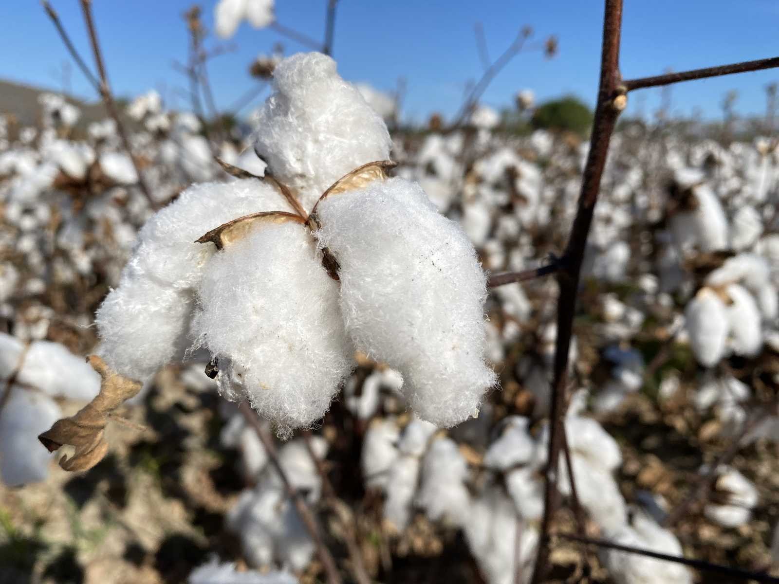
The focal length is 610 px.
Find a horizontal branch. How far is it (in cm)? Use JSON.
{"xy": [524, 275], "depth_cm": 14.4}
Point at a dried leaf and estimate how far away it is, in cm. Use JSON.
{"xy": [90, 420], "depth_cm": 12.8}
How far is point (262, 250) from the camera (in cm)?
11.5
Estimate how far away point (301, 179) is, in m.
0.134
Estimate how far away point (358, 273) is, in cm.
11.2
